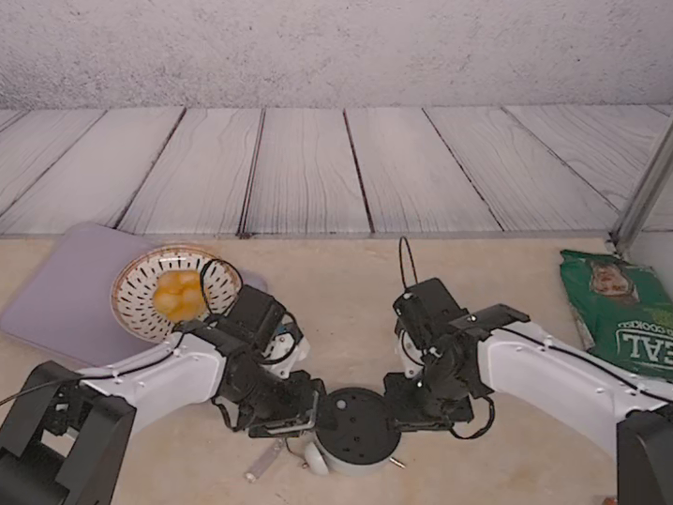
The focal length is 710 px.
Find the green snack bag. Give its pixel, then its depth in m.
(630, 319), 1.060 m
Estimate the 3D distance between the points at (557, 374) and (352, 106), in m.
0.599
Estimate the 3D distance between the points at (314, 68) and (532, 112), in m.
0.347
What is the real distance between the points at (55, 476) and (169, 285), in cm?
59.7
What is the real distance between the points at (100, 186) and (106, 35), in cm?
27.3
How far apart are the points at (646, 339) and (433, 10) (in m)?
0.564
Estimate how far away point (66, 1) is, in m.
0.955
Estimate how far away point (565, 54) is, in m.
1.012
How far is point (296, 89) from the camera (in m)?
1.054
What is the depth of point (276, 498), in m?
0.929
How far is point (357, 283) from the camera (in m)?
1.168
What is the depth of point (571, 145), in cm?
113.2
